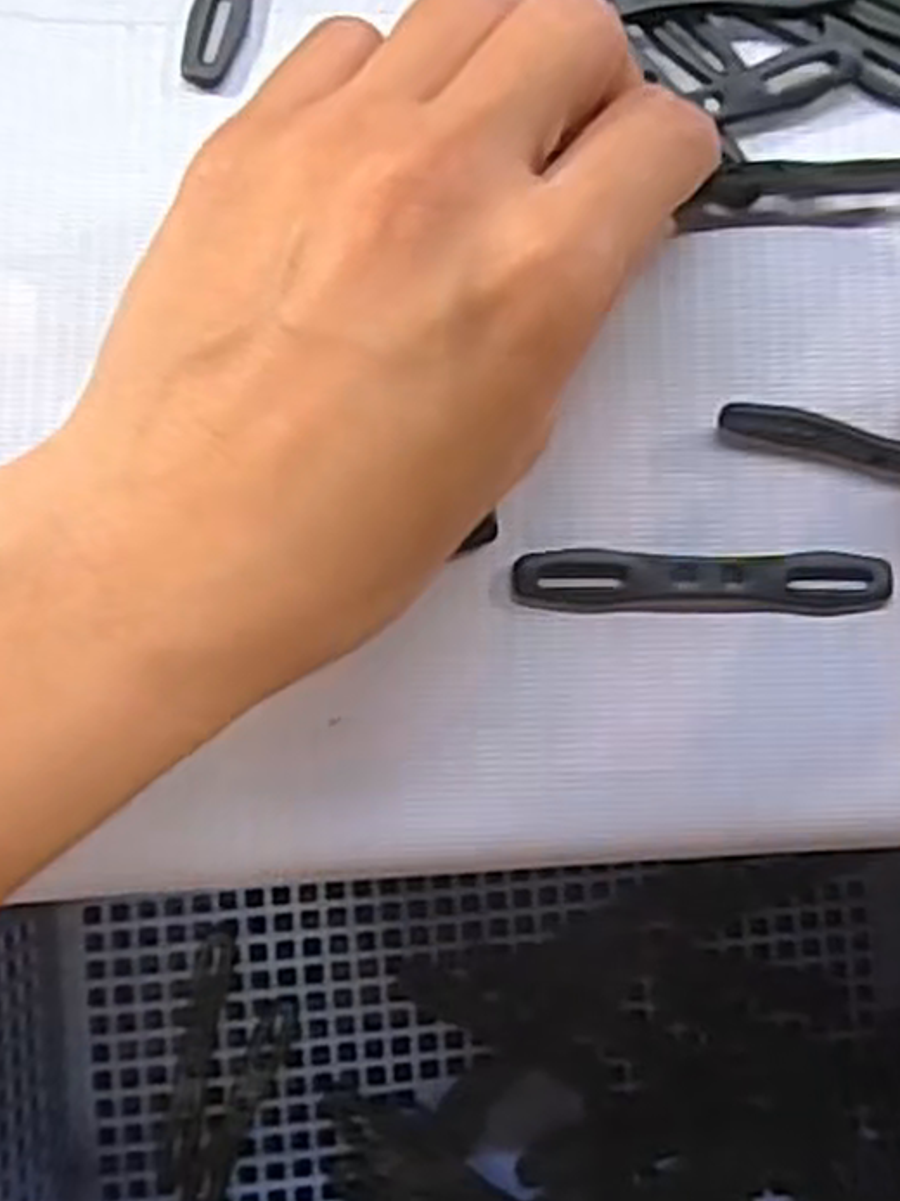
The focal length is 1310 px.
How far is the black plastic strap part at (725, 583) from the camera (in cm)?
24.1
